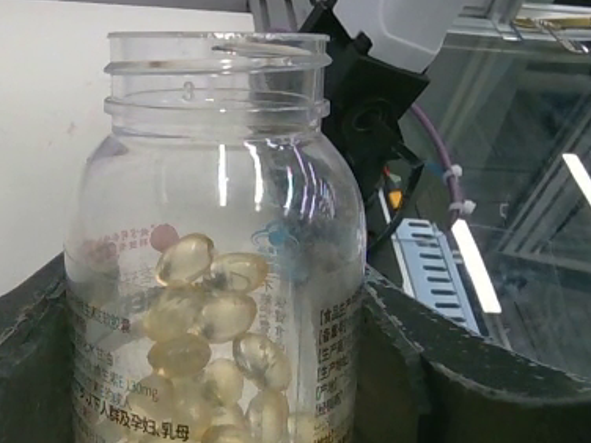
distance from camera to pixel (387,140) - 40.9 centimeters
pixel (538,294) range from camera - 47.7 centimeters
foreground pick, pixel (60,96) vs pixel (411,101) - Pixel (411,101)
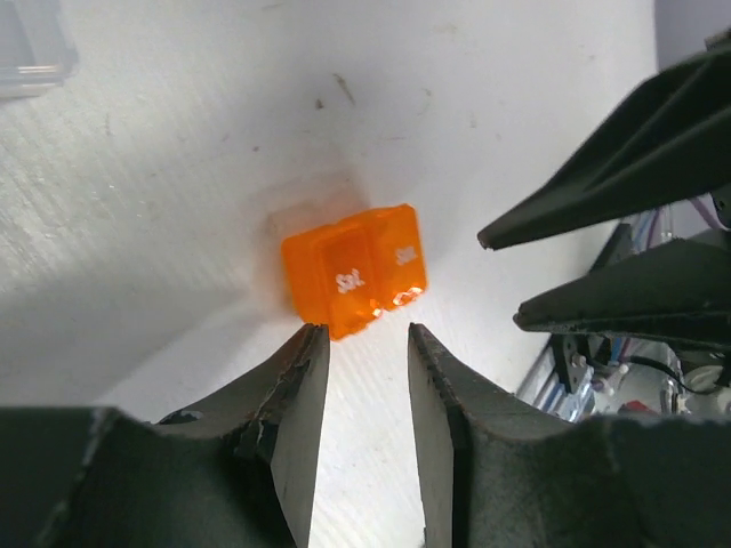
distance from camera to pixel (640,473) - 3.1 centimeters
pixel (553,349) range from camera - 36.9 centimeters
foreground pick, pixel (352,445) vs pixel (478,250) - Pixel (352,445)
